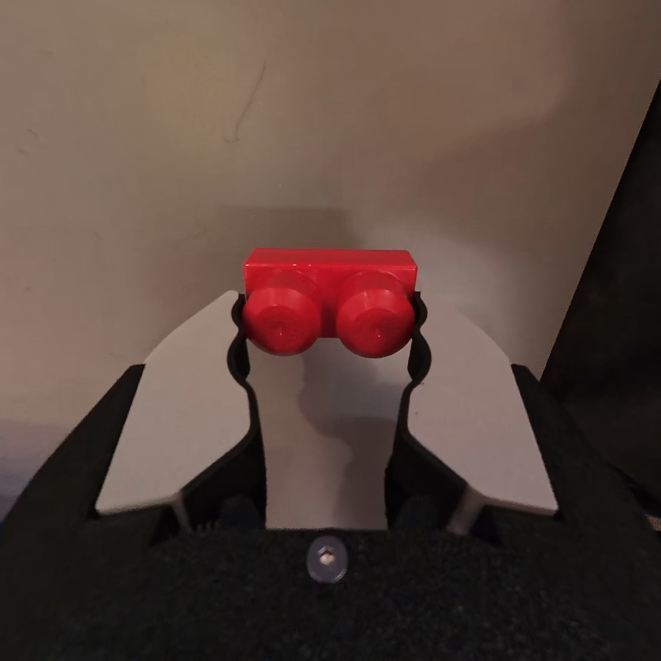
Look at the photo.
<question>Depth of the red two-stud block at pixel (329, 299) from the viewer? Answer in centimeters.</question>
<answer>12.7 cm</answer>
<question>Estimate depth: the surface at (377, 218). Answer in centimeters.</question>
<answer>19.3 cm</answer>
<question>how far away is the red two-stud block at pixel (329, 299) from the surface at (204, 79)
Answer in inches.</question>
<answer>5.5 in</answer>
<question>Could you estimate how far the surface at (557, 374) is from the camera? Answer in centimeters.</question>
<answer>23.3 cm</answer>
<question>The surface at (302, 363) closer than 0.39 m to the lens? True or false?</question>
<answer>True</answer>
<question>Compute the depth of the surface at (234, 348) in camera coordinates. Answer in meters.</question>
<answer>0.097 m</answer>
